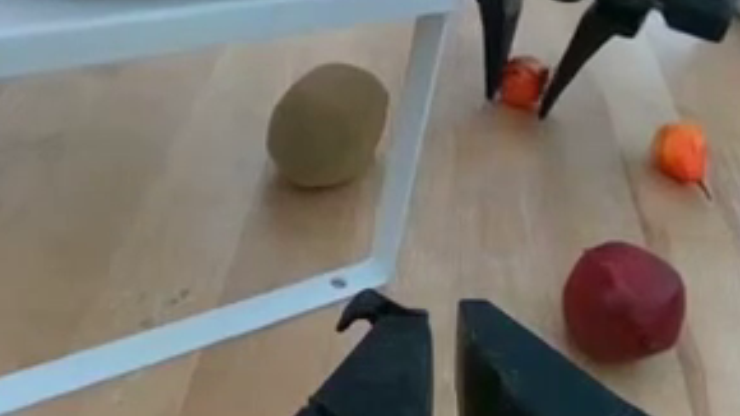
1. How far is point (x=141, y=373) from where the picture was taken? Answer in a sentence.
Relative to the camera, point (x=141, y=373) sits at a depth of 11.4 inches.
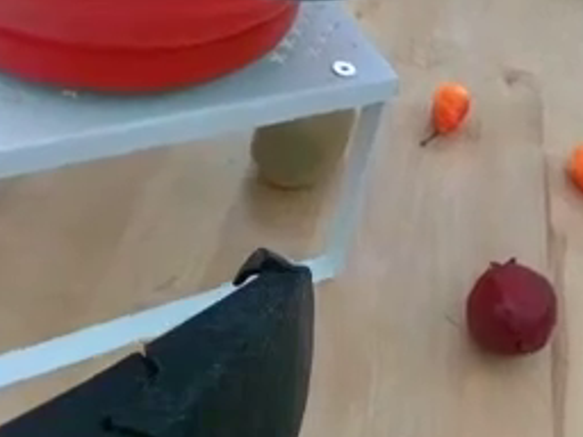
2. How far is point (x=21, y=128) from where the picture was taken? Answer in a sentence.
Relative to the camera, point (x=21, y=128) sits at a depth of 10.0 inches.
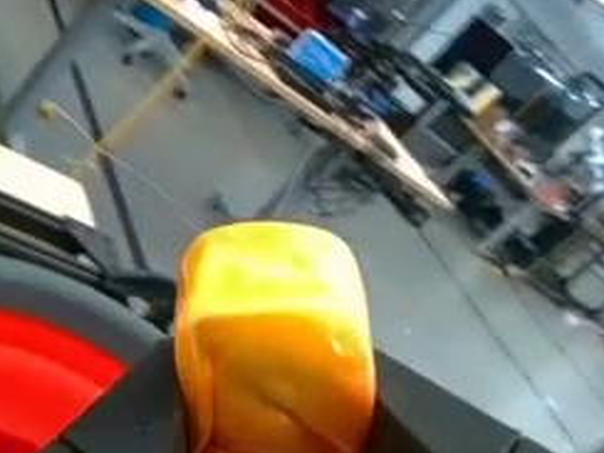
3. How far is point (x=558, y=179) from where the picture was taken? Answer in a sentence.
Relative to the camera, point (x=558, y=179) sits at a depth of 229.3 inches.
